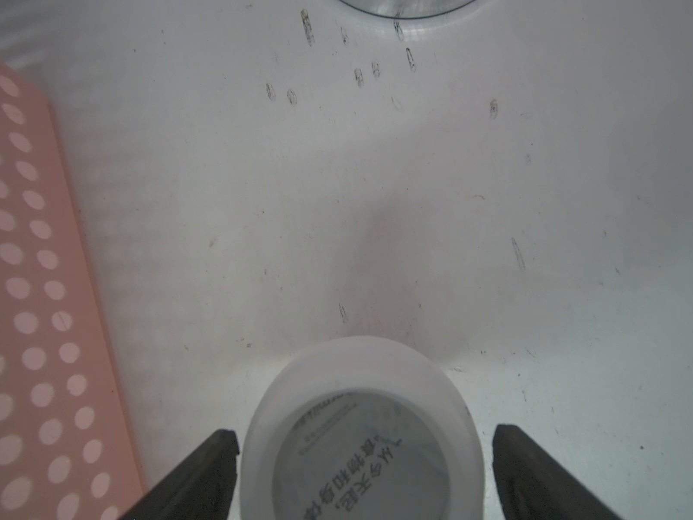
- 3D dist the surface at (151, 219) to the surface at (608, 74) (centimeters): 26.9
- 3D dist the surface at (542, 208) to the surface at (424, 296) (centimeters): 7.9
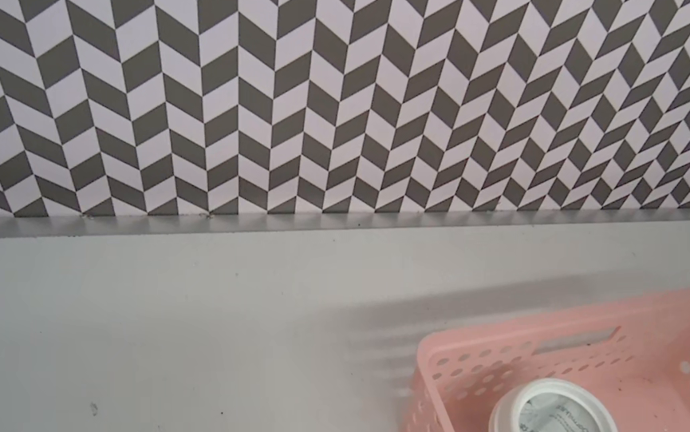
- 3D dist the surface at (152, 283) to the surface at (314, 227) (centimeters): 15.7
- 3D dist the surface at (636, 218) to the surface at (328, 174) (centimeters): 34.6
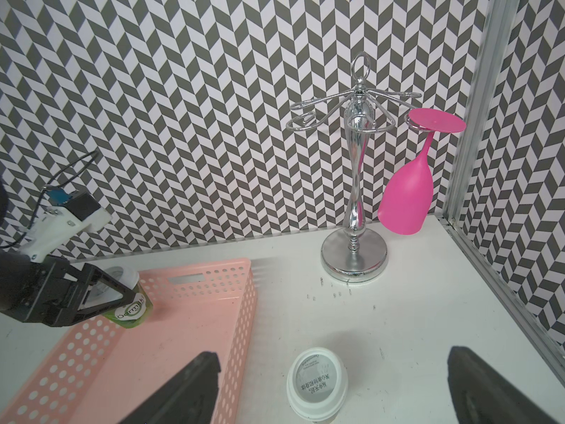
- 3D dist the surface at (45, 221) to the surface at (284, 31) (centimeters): 42.2
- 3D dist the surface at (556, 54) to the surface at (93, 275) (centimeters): 71.3
